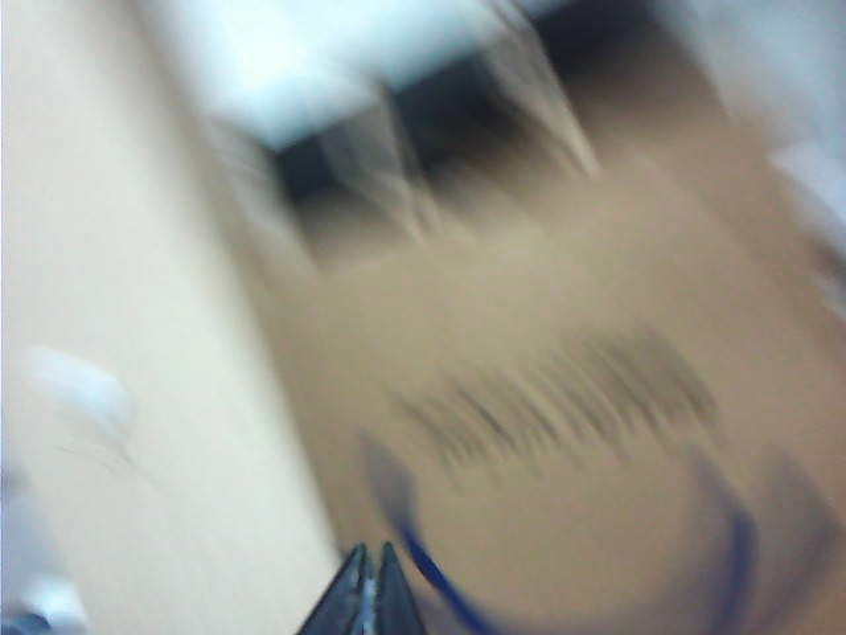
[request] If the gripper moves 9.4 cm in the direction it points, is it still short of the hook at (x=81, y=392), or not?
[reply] yes
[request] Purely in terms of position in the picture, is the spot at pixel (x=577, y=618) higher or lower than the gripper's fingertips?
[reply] lower
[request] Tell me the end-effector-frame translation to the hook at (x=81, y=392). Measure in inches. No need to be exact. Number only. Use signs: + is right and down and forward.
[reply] -8, 5, 8
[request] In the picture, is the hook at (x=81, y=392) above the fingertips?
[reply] yes
